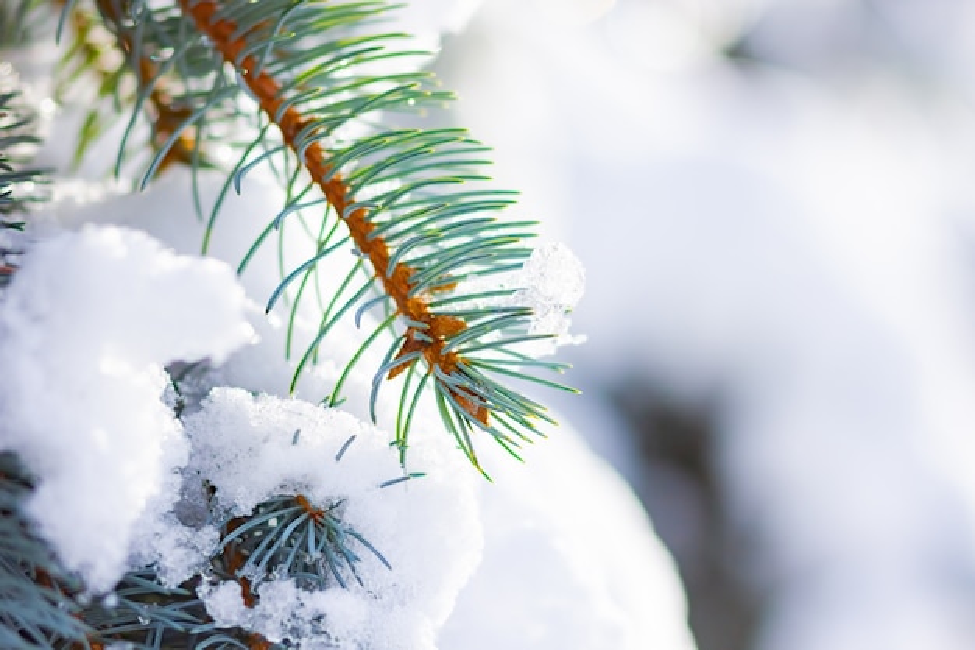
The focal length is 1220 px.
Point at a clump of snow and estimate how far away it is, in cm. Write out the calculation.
Pixel: (550, 292)
Edge pixels: (550, 242), (550, 353)
Size in the image = 353 - 242 = 111 px
Physical size ~ 1.9 cm
Depth = focal length * physical size / size in the image = 1220 * 1.9 / 111 = 20.9 cm
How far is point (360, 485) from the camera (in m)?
0.214
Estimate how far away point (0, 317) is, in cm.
17.6
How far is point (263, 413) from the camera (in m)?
0.216
